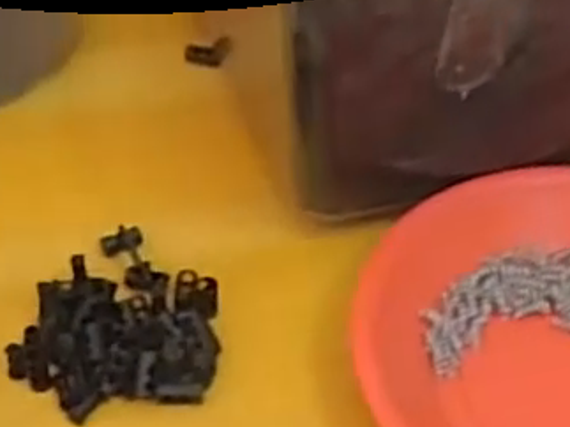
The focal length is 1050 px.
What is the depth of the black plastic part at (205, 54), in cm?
55.8
